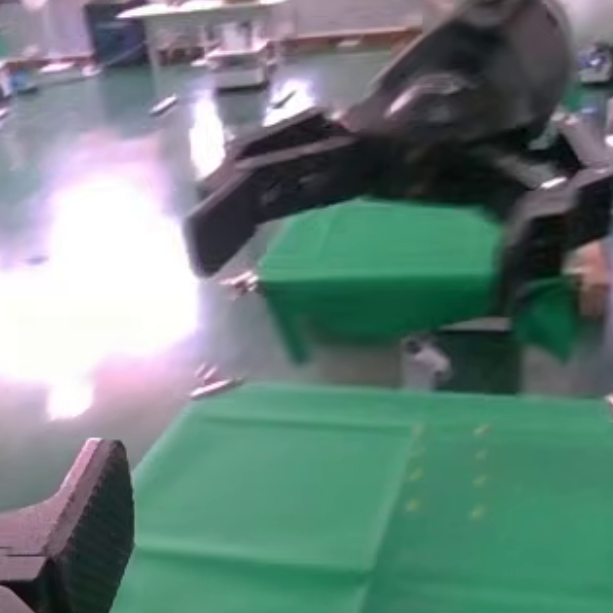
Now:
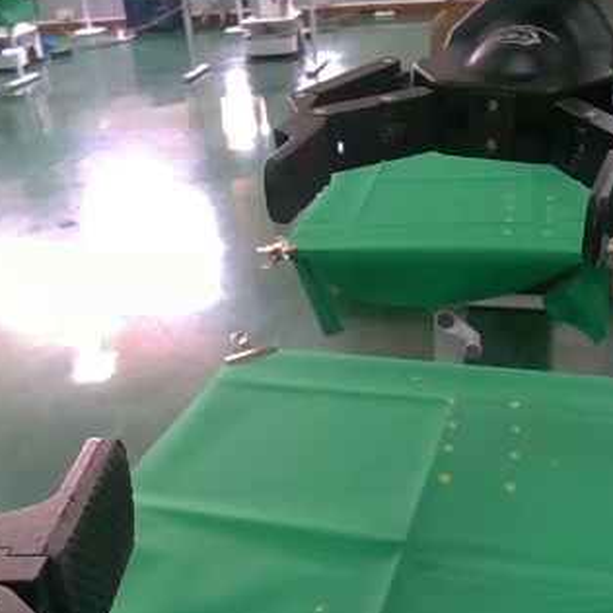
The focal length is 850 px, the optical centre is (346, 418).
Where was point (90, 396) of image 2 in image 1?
[64, 430]
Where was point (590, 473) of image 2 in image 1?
[555, 496]
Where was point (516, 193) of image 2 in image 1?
[479, 219]
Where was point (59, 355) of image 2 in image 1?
[32, 391]
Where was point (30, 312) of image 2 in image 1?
[1, 349]
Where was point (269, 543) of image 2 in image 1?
[238, 578]
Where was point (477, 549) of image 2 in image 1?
[445, 576]
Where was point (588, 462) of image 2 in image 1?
[553, 484]
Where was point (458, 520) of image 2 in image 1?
[425, 547]
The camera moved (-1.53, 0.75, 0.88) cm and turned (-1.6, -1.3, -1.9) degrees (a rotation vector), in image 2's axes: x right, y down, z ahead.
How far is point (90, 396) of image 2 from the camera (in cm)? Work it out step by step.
Match in image 1: (64, 430)
Lens distortion: small
Corrected for the turn = (64, 430) rotated by (1.6, 1.3, 1.9) degrees = (85, 397)
Parallax in x = 85 - 90 = -5 px, too small to triangulate
Depth: about 227.3 cm
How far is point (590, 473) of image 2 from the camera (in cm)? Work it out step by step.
Match in image 1: (555, 496)
Lens distortion: small
Corrected for the turn = (555, 496) rotated by (1.6, 1.3, 1.9) degrees = (573, 480)
Parallax in x = 573 - 590 = -17 px
Pixels from centre = 573 - 346 = 227 px
Depth = (focal length * move right - pixels from centre * move ahead) / parallax = (850 * (-1.53) - 227 * 0.88) / (-17) = (-1300.5 - 199.76) / (-17) = -1500.26 / (-17) = 88.3 cm
